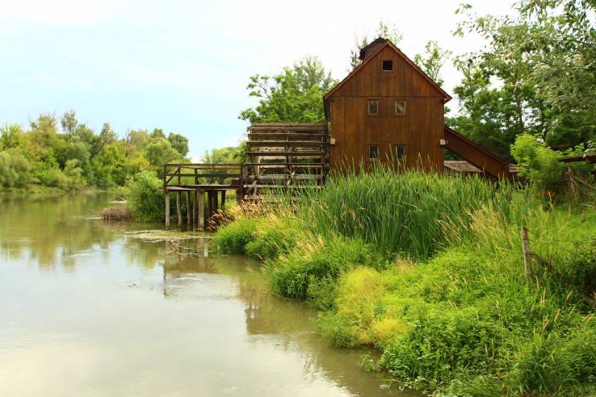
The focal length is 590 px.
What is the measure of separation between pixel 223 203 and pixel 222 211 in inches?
95.0

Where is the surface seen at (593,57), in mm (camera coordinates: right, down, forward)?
(6903, -3287, 13773)

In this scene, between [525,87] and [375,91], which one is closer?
[375,91]

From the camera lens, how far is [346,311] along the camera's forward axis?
9.66 metres

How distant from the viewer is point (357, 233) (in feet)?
41.6

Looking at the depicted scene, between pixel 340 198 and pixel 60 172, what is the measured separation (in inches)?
2737

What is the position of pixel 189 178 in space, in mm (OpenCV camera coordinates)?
(-8202, -1494, 44686)

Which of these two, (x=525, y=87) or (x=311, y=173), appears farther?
(x=525, y=87)

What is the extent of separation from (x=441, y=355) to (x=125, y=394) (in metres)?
3.97

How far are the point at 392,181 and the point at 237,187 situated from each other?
1394 centimetres

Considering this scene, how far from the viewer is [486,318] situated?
25.3 feet

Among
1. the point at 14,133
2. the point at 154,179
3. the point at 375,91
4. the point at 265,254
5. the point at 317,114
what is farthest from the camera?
the point at 14,133

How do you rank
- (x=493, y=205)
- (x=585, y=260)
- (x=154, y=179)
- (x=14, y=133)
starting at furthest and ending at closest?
(x=14, y=133) → (x=154, y=179) → (x=493, y=205) → (x=585, y=260)

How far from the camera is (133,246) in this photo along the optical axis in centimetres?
2144

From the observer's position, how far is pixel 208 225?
90.6 feet

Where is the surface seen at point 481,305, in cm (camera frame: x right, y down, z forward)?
(254, 148, 815)

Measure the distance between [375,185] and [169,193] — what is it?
16.3 meters

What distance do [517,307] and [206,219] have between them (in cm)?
2248

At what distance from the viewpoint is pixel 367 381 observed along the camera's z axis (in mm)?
7689

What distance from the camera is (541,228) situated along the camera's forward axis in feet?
31.4

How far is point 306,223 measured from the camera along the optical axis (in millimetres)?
13924

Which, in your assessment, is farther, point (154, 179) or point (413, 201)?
point (154, 179)

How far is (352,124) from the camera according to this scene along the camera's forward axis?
25892 millimetres
